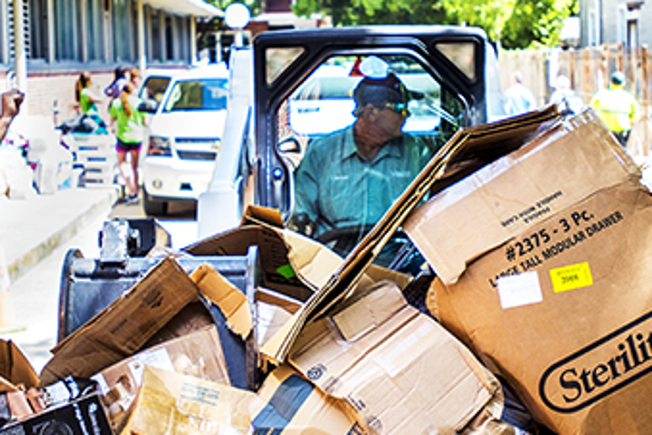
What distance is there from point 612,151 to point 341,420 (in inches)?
45.1

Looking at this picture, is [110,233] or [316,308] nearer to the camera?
[316,308]

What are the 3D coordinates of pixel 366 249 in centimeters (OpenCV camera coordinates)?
(12, 9, 387)

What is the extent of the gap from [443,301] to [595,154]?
636 mm

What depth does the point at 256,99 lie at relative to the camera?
6.77 m

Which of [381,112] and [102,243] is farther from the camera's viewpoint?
[381,112]

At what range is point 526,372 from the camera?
372 cm

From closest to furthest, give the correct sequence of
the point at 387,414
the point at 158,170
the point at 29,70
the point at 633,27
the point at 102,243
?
the point at 387,414 < the point at 102,243 < the point at 158,170 < the point at 29,70 < the point at 633,27

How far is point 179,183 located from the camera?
17232 mm

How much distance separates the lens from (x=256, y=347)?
425 centimetres

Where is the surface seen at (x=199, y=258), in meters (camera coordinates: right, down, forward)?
(-0.45, 0.15, 4.66)

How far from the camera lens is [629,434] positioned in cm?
370

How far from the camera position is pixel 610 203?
3.81 m

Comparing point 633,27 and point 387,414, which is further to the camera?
point 633,27

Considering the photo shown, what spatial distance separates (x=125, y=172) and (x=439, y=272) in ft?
60.3

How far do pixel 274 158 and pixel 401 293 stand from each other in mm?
2884

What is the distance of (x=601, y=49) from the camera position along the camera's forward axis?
31.8m

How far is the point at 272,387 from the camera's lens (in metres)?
3.97

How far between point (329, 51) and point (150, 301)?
2704 millimetres

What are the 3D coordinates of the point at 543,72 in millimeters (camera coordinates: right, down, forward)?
(6253, -4183, 37181)

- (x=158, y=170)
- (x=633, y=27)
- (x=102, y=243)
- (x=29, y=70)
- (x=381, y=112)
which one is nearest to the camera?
(x=102, y=243)

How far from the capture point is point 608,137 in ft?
13.0

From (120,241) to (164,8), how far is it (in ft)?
138
